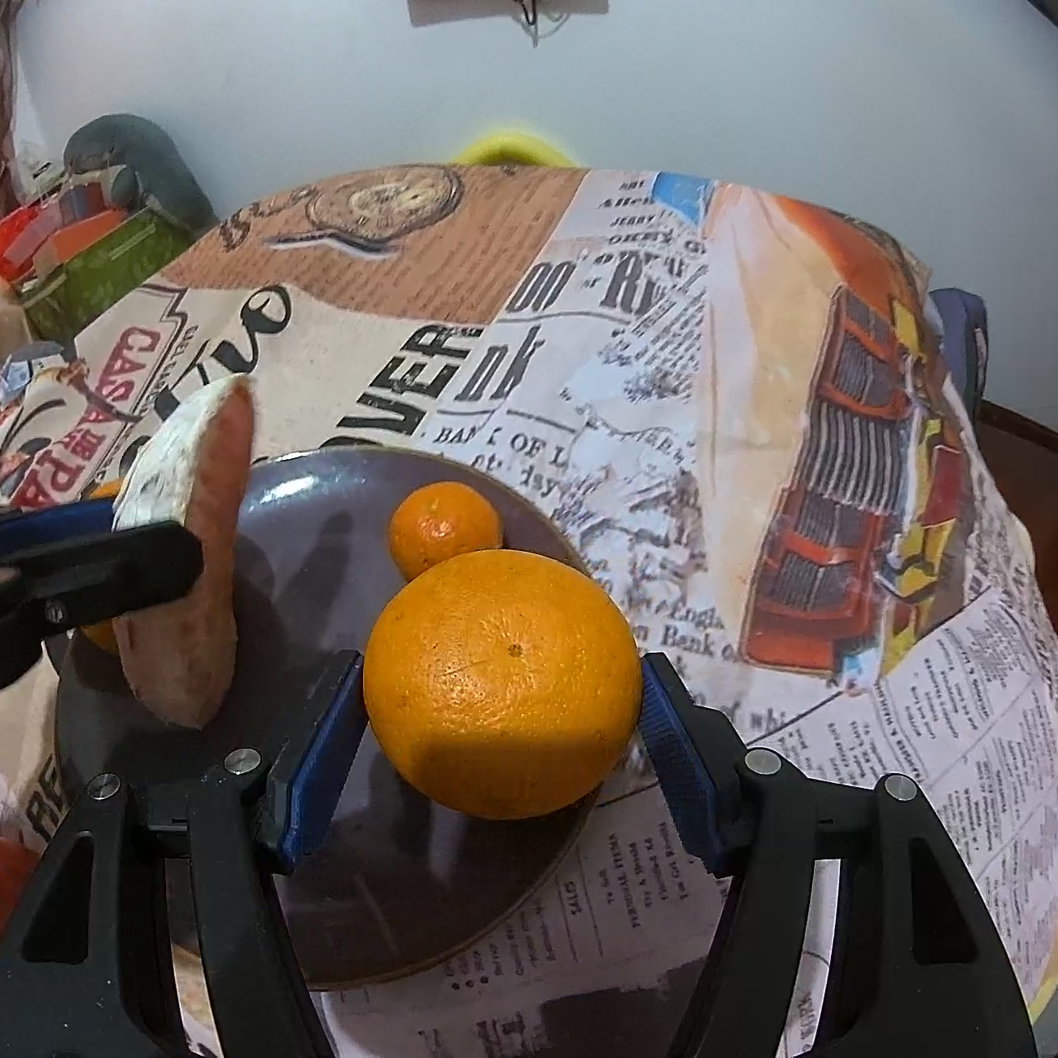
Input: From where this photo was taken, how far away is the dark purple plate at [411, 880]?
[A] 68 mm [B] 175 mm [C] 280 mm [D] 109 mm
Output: D
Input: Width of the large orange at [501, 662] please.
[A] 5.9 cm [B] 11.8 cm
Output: A
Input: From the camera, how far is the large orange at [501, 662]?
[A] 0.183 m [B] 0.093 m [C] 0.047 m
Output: B
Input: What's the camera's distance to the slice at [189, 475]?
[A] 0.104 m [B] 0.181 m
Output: A
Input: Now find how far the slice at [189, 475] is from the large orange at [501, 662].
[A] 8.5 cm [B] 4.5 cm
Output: A
